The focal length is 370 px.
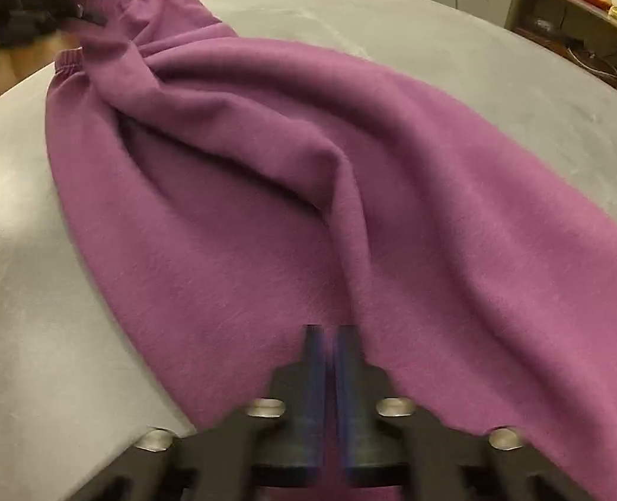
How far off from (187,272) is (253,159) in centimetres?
5.6

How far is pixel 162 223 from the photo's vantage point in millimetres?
141

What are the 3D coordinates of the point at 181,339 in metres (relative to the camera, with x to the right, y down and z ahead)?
(-0.044, 0.031, 0.118)

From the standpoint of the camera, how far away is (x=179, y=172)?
0.16m

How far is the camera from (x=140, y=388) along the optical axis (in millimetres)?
114

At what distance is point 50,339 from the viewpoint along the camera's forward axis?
12.3 centimetres

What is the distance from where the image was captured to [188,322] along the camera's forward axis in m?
0.12

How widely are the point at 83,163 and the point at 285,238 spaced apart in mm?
123

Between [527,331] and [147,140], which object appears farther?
[147,140]

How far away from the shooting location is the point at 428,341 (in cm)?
11.5

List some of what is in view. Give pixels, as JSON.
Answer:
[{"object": "grey table", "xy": [7, 315]}]

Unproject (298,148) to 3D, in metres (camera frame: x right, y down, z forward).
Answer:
(-0.004, -0.041, 0.144)

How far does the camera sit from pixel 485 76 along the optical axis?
265 mm

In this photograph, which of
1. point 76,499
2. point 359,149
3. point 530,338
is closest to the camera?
point 76,499

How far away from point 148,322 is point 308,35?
29.0 cm

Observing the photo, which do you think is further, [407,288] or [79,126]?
[79,126]

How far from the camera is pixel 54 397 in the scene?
0.355 feet

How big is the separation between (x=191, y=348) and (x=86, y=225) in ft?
0.27
